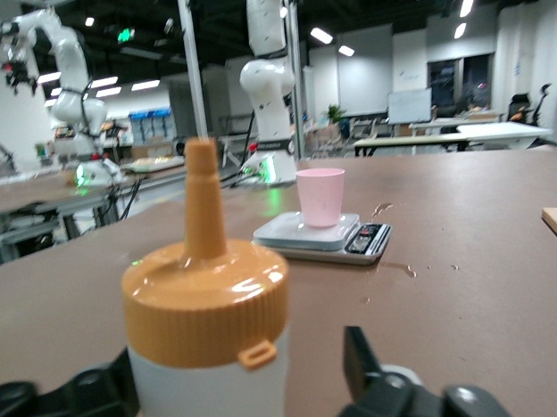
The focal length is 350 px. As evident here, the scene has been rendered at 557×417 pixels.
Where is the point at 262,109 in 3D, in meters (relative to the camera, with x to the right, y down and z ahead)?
(-0.051, -0.320, 1.112)

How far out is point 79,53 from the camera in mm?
1478

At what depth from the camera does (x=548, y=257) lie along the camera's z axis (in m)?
0.451

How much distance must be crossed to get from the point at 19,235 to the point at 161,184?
676 mm

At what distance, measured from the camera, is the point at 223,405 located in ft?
0.307

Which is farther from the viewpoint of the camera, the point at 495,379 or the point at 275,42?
the point at 275,42

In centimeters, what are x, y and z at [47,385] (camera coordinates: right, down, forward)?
(-20.0, 15.4, 29.7)

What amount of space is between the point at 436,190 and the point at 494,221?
284mm

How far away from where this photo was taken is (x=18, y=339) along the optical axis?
37.5 cm

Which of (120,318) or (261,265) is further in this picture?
(120,318)

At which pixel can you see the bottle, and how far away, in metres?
[204, 306], 0.087 metres

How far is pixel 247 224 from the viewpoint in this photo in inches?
28.43

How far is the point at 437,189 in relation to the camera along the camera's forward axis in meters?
0.886

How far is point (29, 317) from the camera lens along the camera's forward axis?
1.370 ft

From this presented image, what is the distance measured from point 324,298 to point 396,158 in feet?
4.218

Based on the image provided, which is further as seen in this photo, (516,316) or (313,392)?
(516,316)

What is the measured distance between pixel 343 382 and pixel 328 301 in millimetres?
127

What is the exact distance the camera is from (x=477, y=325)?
0.323 m
